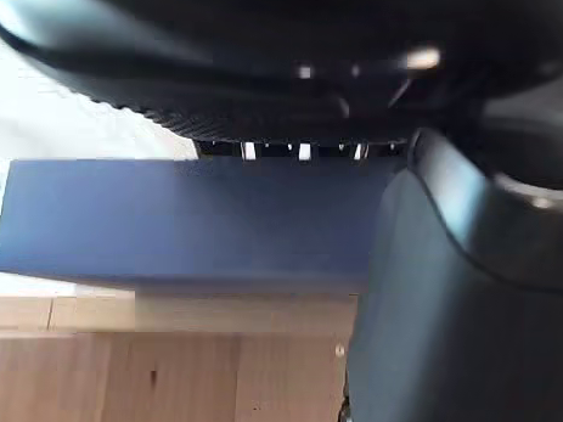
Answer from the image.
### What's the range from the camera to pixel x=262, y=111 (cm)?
It's 6cm away.

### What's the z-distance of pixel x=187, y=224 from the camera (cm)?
About 11cm from the camera.

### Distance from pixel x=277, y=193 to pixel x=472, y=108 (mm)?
That's roughly 63mm.

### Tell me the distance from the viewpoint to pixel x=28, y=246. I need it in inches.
Roughly 5in from the viewpoint.

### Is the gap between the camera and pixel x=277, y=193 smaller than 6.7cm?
Nope.

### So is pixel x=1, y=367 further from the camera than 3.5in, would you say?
Yep.

